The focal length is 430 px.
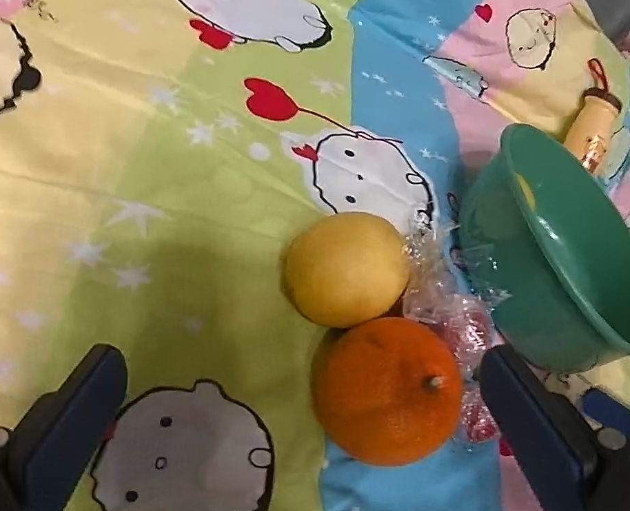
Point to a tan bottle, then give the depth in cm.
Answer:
(593,126), 48.7 cm

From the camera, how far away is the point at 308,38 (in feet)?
1.097

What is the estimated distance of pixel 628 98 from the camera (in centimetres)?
53.8

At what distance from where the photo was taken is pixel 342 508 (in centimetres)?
15.8

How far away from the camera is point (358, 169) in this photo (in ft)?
0.910

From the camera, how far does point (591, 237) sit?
0.346 meters

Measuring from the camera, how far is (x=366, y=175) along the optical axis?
277mm

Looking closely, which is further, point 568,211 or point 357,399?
point 568,211

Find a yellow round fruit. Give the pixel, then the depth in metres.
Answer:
[345, 268], 0.174 metres

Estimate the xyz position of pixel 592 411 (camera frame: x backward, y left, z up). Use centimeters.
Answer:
(-18.3, -15.1, -8.8)

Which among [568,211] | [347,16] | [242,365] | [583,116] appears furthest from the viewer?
[583,116]

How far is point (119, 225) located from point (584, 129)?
1.951 ft

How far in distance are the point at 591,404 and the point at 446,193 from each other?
0.638 ft

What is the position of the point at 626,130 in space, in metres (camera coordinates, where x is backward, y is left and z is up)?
(-0.566, -0.547, 0.207)

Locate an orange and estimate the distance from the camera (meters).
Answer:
[387, 392], 0.153 meters

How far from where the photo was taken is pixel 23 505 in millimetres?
53

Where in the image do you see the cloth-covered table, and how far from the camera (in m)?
(32, 226), 0.148 m

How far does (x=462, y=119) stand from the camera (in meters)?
0.411

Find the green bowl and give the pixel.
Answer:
[562,260]

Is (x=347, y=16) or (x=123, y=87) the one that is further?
(x=347, y=16)

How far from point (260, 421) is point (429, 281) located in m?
0.099

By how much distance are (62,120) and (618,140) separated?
77.5cm
